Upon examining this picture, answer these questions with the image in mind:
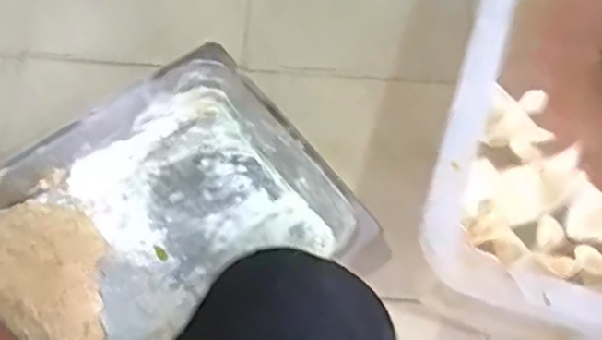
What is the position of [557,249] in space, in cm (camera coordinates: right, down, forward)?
(20.7, 6.7, 60.3)

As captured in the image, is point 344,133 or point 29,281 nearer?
point 29,281

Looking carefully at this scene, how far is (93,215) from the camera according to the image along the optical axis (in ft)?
2.720

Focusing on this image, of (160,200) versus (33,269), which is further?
(160,200)

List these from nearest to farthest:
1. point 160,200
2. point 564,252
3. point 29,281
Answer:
point 564,252, point 29,281, point 160,200

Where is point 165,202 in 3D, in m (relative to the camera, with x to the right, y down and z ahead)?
(-0.169, 0.041, 0.850)

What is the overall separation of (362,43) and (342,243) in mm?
518

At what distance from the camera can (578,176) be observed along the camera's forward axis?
63.5 cm

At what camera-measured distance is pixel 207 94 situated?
2.959 feet

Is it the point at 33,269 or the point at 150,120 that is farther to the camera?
the point at 150,120

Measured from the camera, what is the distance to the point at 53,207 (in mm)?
822

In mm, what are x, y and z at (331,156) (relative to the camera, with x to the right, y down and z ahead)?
(34, -15, 861)

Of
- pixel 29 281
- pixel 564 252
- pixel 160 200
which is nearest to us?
pixel 564 252

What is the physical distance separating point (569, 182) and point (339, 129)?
328 mm

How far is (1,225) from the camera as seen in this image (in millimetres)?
781

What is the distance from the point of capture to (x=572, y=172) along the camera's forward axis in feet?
2.082

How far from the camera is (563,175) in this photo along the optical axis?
2.075 ft

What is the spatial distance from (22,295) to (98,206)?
0.533ft

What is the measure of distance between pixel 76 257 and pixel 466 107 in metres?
0.466

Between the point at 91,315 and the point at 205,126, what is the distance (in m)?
0.287

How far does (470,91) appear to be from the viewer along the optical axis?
1.874 ft

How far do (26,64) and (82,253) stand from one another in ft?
1.115

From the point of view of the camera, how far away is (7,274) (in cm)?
74.6
